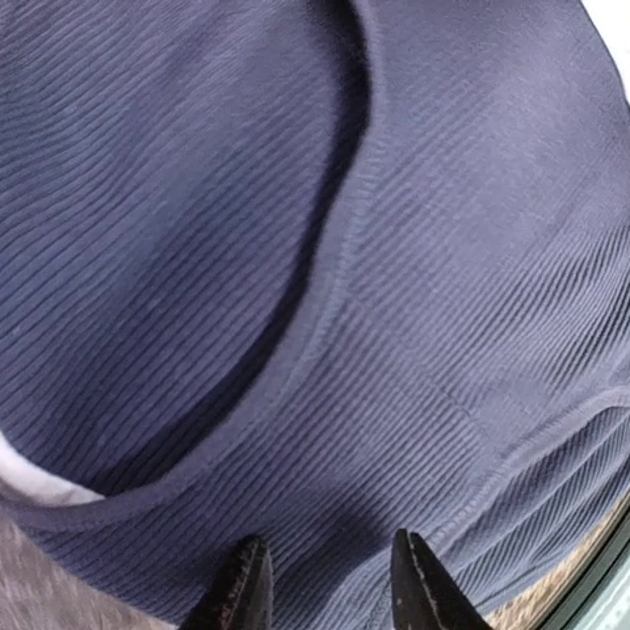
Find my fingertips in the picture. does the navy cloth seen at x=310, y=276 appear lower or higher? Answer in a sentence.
In the picture, the navy cloth seen at x=310, y=276 appears higher than the fingertips.
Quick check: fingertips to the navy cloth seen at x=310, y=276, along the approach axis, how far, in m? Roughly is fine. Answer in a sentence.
The gripper's remaining advance to be level with the navy cloth seen at x=310, y=276 is 0.02 m.
